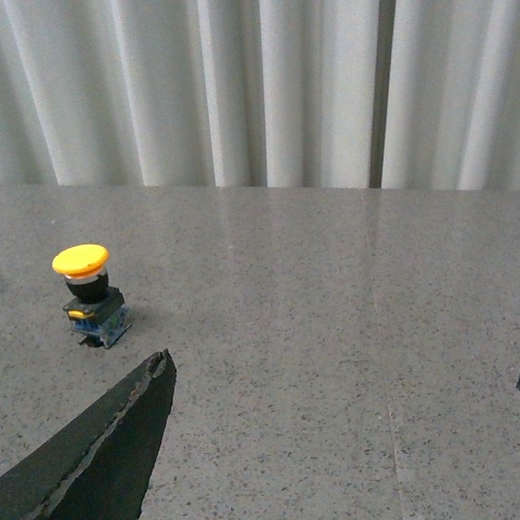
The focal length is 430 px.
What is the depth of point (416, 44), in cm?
55.8
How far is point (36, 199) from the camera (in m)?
0.610
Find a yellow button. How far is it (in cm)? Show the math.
Pixel: (79, 260)
Endpoints: (53, 260), (106, 260)
Size in the image = 106 - 53 = 53 px
Physical size ≈ 3.7 cm
Distance = focal length · physical size / size in the image = 430 · 3.7 / 53 = 30.0 cm
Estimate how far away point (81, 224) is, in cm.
54.0
